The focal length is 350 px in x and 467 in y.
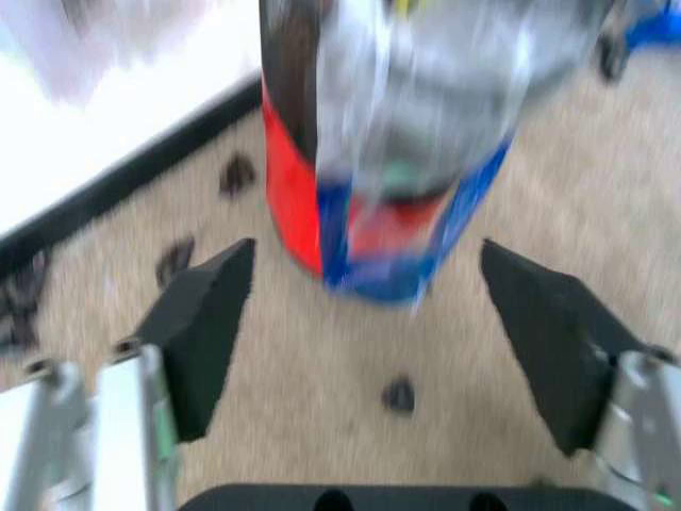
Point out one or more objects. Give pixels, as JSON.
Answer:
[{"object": "small black mesh trash bin", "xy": [288, 201]}, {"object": "bag", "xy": [426, 97]}]

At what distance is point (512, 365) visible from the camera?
46.6 cm

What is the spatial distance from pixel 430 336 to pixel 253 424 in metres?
0.245

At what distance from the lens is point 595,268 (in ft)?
1.786

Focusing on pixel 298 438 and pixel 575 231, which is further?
pixel 575 231

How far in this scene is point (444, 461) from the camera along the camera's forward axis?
414 millimetres

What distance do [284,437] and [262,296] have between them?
0.468ft

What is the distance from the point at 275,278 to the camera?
0.488 metres

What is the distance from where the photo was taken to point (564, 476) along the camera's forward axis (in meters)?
0.416

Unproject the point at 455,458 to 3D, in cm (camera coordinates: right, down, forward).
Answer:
(14.3, 18.3, 41.7)

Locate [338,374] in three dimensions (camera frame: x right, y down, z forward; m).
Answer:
(0.001, 0.113, 0.445)

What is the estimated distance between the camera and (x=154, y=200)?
0.524 m

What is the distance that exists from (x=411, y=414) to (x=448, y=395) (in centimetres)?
5.4

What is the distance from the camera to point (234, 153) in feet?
1.865

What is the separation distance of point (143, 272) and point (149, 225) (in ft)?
0.192

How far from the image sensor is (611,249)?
0.559 meters
